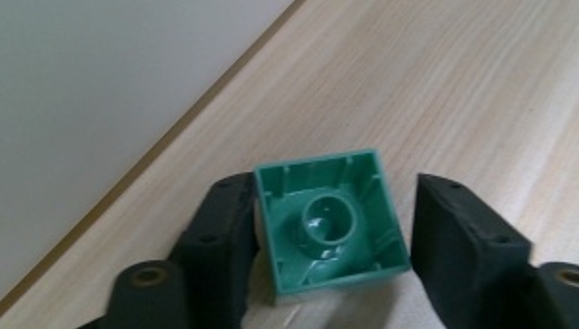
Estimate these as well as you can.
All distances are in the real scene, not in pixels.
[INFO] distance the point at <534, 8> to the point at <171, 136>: 148 mm
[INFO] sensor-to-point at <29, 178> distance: 83 mm
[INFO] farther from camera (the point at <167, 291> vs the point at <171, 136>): the point at <171, 136>
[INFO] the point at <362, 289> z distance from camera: 113 mm
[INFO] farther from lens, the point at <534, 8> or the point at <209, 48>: the point at <534, 8>
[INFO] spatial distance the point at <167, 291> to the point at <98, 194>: 52 mm
